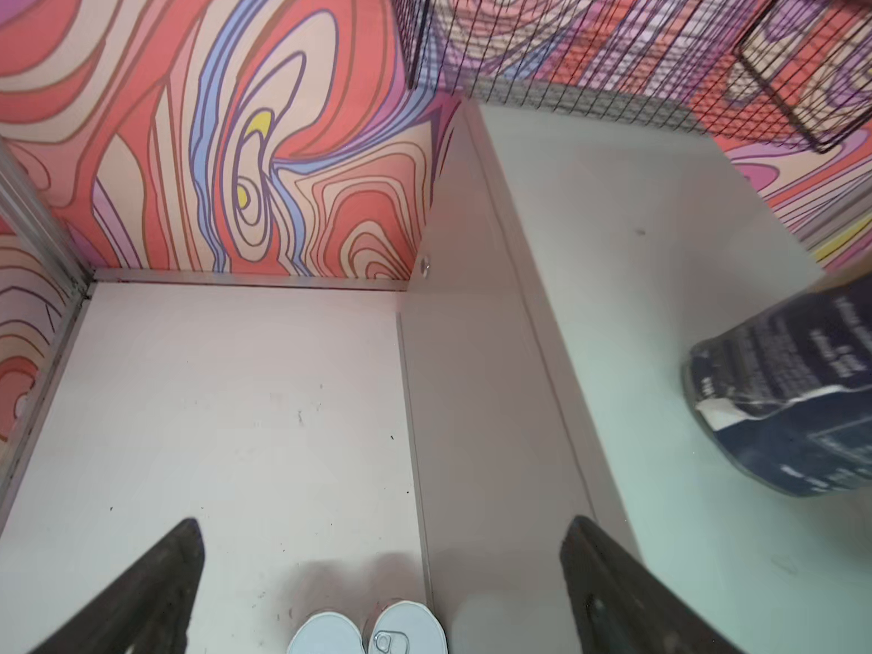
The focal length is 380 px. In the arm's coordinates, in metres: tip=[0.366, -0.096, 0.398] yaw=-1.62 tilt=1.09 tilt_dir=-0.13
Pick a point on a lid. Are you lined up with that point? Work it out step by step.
Lid: at (405, 645)
Where the gripper would land if it went straight down: (320, 598)
Gap right in the picture ≈ 0.079 m
Gap up in the picture ≈ -0.036 m
Picture right, in the arm's axes = (cos(yaw), sin(yaw)) = (cos(-1.62), sin(-1.62)) = (-0.049, -0.999)
Picture up, in the arm's axes = (-sin(yaw), cos(yaw)) = (0.999, -0.049)
Move = gap right · picture right + gap up · picture up = 0.079 · (-0.049, -0.999) + (-0.036) · (0.999, -0.049) = (-0.040, -0.077) m
Target = tip + move = (0.366, -0.096) + (-0.040, -0.077) = (0.326, -0.173) m
Distance to move = √((-0.040)² + (-0.077)²) = 0.087 m
Lined up (within 0.02 m)? 0.087 ≥ 0.02, so no
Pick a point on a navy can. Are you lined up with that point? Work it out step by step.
Navy can: at (800, 385)
Where the gripper would land if it went straight down: (320, 598)
Gap right in the picture ≈ 0.156 m
Gap up in the picture ≈ 0.051 m
Picture right, in the arm's axes = (cos(yaw), sin(yaw)) = (cos(-1.62), sin(-1.62)) = (-0.049, -0.999)
Picture up, in the arm's axes = (-sin(yaw), cos(yaw)) = (0.999, -0.049)
Move = gap right · picture right + gap up · picture up = 0.156 · (-0.049, -0.999) + 0.051 · (0.999, -0.049) = (0.043, -0.158) m
Target = tip + move = (0.366, -0.096) + (0.043, -0.158) = (0.409, -0.254) m
Distance to move = √(0.043² + (-0.158)²) = 0.164 m
Lined up (within 0.02 m)? 0.164 ≥ 0.02, so no
